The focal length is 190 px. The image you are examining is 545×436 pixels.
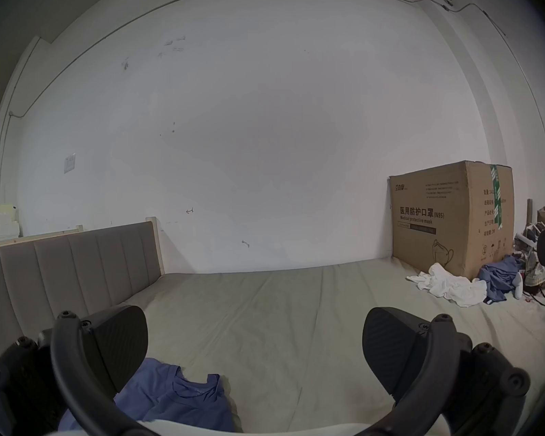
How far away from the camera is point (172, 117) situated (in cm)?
108.0

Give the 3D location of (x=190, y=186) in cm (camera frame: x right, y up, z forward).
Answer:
(-50.4, 19.6, 111.3)

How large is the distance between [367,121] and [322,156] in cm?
40.3

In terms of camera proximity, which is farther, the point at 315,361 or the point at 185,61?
the point at 185,61

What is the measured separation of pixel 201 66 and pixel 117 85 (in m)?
0.861

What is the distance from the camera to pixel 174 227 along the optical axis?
3.725 feet

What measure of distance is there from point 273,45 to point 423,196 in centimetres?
135.1

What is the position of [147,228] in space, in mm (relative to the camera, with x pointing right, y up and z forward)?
(-759, -69, 1016)

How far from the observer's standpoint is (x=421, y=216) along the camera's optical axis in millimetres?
789

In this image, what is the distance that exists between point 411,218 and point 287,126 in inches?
34.42

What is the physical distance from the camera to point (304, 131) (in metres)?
1.067

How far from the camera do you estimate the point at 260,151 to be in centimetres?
108.5

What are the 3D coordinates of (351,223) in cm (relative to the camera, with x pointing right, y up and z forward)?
(47.0, -3.5, 110.4)

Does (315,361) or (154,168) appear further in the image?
(154,168)

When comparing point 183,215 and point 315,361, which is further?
point 183,215

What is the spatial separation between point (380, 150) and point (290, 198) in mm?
656

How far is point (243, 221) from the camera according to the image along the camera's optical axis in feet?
3.673

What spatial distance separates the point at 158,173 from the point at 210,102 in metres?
0.584

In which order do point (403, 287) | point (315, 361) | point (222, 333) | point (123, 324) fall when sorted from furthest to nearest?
1. point (403, 287)
2. point (222, 333)
3. point (315, 361)
4. point (123, 324)

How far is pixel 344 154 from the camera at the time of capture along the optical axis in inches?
42.19

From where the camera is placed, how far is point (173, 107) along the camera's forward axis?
3.523ft

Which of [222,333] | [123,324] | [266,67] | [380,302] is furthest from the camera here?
[266,67]

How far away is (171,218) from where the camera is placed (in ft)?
3.712
